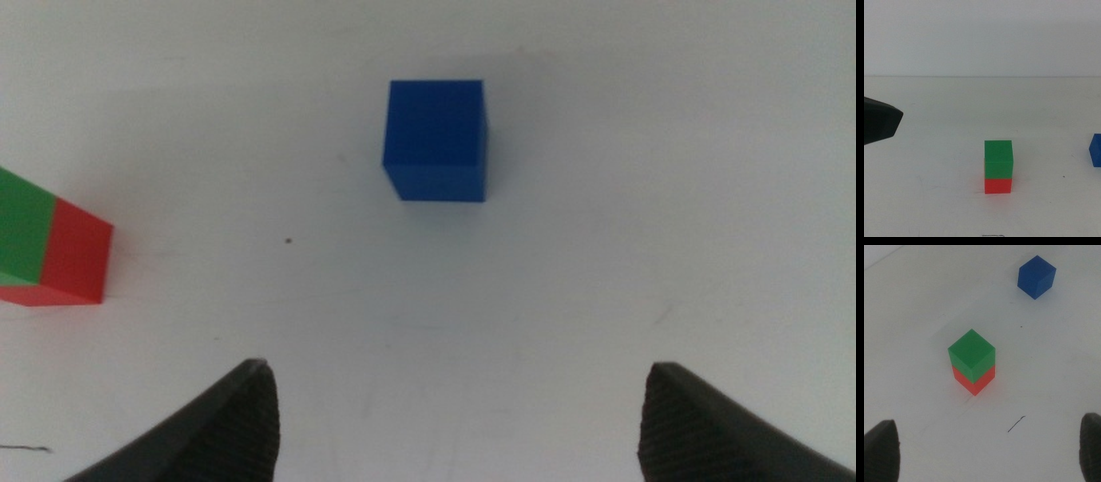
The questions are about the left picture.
Input: Give me the range from the camera to the deep-blue cube at (438, 140). Answer in millimetres. Format: JSON
Output: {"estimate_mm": 316}
Input: From the camera, how far is the spot at (240, 368)? Answer in millimetres. Format: JSON
Output: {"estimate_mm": 110}
Input: Less than 200 mm from the camera: is that where the spot at (123, 291) is? Format: JSON
Output: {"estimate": false}
